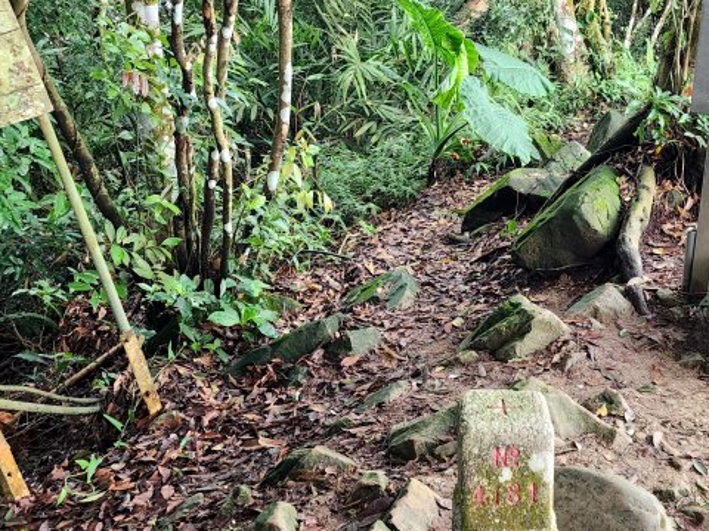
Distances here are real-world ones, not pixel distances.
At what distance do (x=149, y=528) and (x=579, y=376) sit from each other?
195 centimetres

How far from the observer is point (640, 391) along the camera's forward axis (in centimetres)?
360

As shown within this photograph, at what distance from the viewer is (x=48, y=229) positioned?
5358mm

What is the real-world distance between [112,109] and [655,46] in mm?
4764

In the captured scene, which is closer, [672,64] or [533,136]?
[672,64]

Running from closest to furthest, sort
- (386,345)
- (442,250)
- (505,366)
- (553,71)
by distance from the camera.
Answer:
(505,366) → (386,345) → (442,250) → (553,71)

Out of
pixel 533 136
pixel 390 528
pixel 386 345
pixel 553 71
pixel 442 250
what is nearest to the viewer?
pixel 390 528

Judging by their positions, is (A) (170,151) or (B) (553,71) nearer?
(A) (170,151)

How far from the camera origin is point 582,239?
4761 millimetres

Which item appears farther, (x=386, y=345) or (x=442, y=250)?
(x=442, y=250)

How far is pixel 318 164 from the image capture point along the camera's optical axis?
767 cm

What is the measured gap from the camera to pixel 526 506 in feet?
6.27

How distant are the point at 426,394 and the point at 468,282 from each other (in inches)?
64.2

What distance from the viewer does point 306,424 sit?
13.4 ft

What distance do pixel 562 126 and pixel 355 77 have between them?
7.19 ft

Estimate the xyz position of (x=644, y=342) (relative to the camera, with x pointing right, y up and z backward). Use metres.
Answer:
(1.41, -0.37, -3.97)

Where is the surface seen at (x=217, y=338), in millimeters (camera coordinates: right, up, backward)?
(-800, -428, -5006)

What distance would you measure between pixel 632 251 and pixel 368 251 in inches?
97.0

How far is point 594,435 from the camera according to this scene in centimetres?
324

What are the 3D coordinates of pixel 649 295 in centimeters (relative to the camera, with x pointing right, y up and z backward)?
(156, -16, -432)

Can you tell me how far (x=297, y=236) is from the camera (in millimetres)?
5695

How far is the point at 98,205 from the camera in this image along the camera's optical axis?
15.7ft

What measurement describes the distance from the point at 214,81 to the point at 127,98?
0.50 meters
